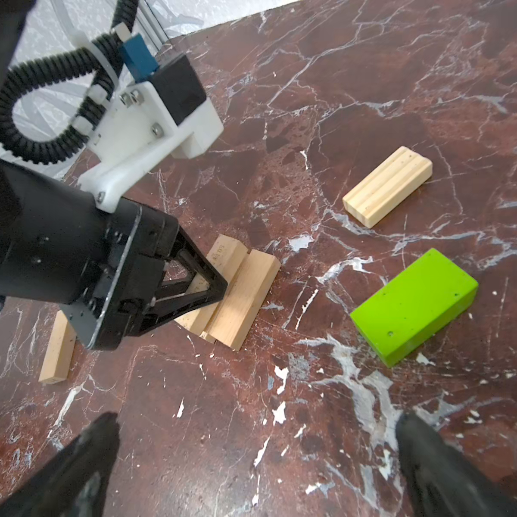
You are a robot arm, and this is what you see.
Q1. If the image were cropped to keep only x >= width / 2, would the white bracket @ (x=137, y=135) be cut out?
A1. yes

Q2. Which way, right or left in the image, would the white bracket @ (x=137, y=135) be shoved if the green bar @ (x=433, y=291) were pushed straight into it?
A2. left

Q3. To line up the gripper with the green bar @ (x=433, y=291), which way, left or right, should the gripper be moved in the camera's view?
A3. right

